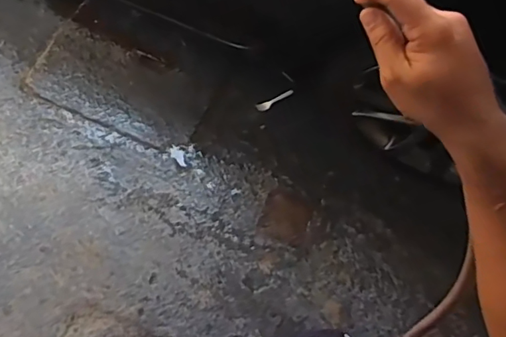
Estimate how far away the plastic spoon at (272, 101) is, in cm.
162.3
